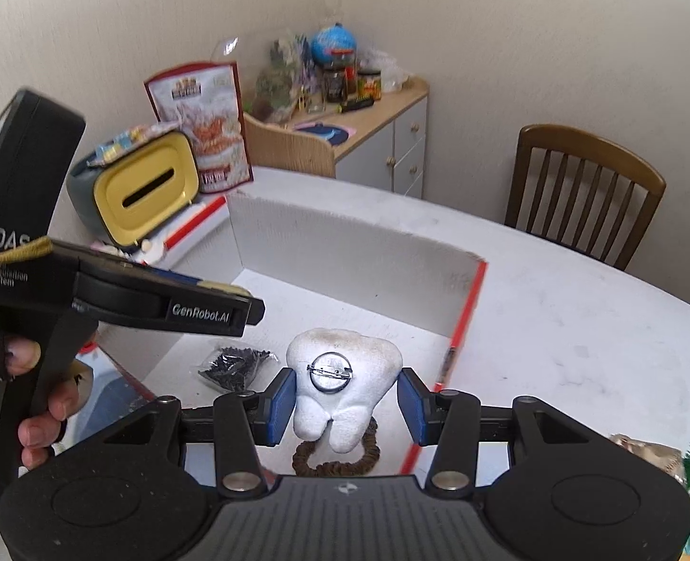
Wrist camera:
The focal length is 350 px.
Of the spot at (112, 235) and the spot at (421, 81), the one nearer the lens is the spot at (112, 235).
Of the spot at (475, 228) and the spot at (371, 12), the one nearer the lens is the spot at (475, 228).
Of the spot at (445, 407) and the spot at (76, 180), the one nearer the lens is the spot at (445, 407).
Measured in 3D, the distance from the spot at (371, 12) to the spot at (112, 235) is 968 mm.
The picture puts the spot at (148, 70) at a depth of 532 mm.
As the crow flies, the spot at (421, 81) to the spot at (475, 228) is 716 mm.
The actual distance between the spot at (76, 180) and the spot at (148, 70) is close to 294 mm.
